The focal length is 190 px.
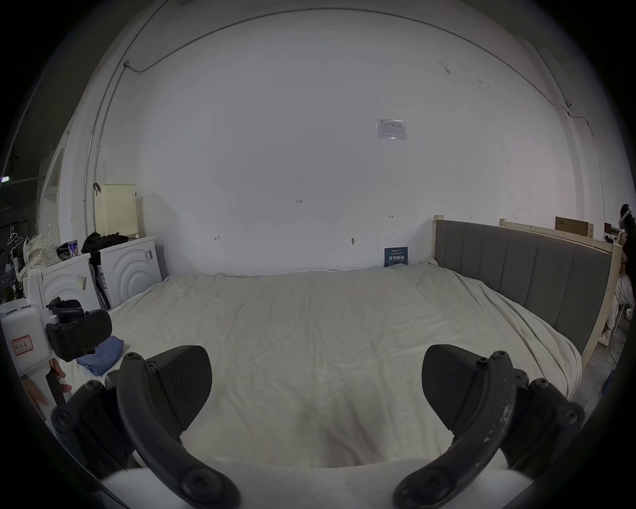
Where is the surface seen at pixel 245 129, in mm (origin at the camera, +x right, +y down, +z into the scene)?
(-513, -895, 1080)

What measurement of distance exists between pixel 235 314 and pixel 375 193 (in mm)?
1076

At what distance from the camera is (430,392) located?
0.06m

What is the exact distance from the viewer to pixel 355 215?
1.20 metres

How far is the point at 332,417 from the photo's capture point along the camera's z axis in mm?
275

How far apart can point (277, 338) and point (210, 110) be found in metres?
1.64

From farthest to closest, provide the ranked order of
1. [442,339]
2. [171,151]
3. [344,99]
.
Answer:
[171,151], [344,99], [442,339]

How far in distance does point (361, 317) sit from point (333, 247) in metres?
0.69

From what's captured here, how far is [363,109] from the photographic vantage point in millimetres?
1039

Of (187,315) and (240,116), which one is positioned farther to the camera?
(240,116)

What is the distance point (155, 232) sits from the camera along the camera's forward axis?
1.26 m

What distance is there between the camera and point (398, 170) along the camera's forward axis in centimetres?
113.0

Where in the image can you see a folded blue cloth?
(101,358)

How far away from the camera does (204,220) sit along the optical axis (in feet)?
4.04

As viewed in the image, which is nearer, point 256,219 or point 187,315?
point 187,315

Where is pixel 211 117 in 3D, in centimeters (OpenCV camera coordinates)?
(-83.0, -106.4, 104.6)

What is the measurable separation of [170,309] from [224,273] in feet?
1.73

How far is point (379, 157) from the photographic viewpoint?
111.7cm
